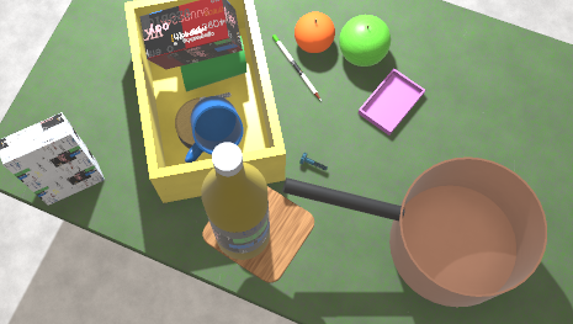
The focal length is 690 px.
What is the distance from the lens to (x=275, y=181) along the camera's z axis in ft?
3.648

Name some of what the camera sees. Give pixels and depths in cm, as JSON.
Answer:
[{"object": "box", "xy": [191, 32], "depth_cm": 100.6}, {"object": "tray", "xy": [391, 101], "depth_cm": 116.1}, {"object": "mug", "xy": [213, 126], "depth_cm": 108.8}]

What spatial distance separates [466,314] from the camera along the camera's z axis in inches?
41.12

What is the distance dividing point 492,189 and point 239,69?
435 mm

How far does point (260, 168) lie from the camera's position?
1038 millimetres

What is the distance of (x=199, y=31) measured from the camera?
1004 millimetres

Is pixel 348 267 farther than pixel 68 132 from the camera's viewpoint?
Yes

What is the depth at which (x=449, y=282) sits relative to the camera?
1057mm

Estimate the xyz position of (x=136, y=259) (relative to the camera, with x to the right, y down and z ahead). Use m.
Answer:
(-0.383, 0.248, 1.731)

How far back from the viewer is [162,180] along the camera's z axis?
1.003 m

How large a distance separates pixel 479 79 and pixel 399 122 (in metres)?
0.157

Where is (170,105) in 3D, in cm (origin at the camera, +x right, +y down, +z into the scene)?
(-19.5, -9.5, 115.7)

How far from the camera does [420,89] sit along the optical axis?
115.9cm

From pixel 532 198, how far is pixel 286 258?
358 mm

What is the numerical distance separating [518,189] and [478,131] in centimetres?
15.7

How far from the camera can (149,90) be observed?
1.091 meters

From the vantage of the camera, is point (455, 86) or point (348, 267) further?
point (455, 86)
